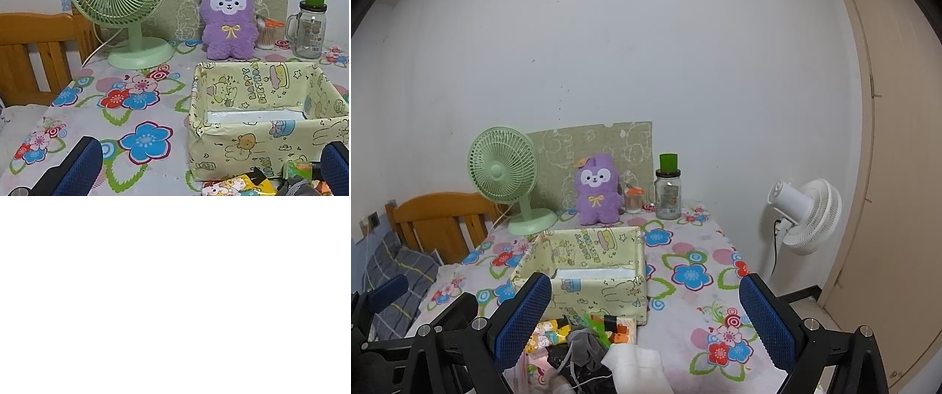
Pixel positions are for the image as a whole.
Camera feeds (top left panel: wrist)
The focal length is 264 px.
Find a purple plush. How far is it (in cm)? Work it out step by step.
Pixel: (229, 17)
Endpoints: (202, 21), (255, 16)
Size in the image = sqrt((255 - 202)**2 + (21 - 16)**2) = 53 px
Real size ~ 13.6 cm
Depth = focal length * real size / size in the image = 264 * 13.6 / 53 = 67.7 cm
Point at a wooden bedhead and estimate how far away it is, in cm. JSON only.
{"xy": [6, 51], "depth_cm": 72.4}
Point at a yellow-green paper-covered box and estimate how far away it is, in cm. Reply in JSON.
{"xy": [270, 129], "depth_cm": 26.8}
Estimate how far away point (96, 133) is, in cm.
39.0
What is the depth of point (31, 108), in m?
0.562
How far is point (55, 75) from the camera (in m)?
0.773
